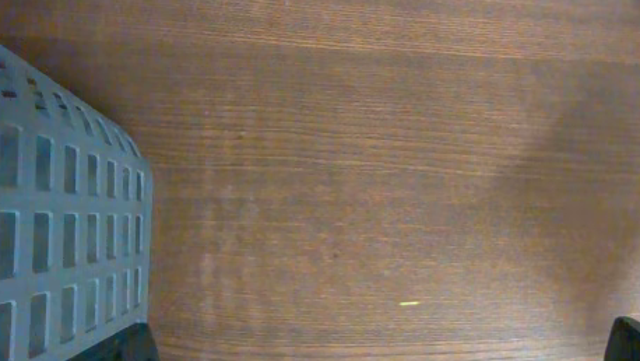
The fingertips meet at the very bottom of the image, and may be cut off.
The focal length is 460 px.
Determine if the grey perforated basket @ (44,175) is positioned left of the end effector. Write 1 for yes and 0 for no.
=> 1
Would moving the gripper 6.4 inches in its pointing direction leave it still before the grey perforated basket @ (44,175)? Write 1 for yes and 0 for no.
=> 0
